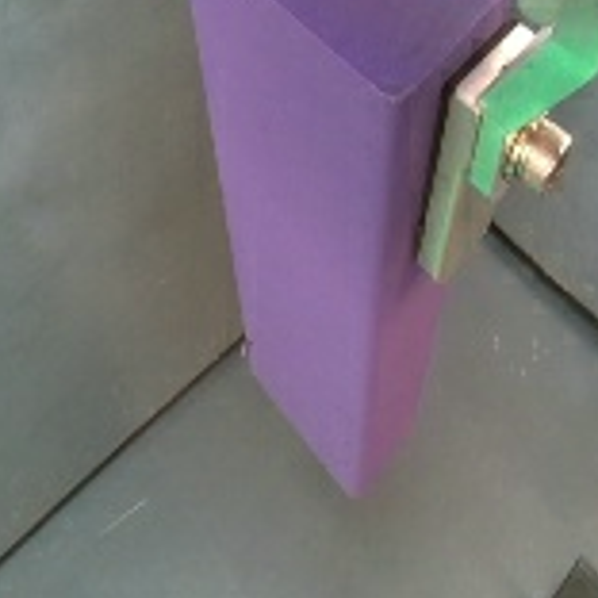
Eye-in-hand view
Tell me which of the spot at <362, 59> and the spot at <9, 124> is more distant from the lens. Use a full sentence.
Between the spot at <362, 59> and the spot at <9, 124>, the one lying at greater depth is the spot at <9, 124>.

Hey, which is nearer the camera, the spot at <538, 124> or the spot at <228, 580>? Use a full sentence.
Checking the spot at <538, 124> against the spot at <228, 580>, the one with less depth is the spot at <538, 124>.

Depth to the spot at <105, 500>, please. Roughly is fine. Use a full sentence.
Along the camera's viewing axis, the spot at <105, 500> is 35 centimeters out.

